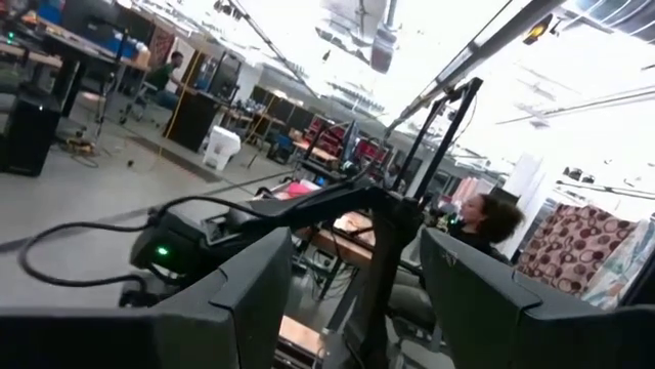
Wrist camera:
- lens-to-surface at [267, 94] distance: 5.6 m
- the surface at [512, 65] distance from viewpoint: 3.7 m
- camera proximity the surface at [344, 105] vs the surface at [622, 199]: the surface at [622, 199]
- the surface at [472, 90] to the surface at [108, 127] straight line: 4.9 m
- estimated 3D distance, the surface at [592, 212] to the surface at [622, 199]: 1.4 m
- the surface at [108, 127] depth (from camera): 4.7 m
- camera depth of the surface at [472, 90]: 1.6 m
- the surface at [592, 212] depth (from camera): 3.0 m
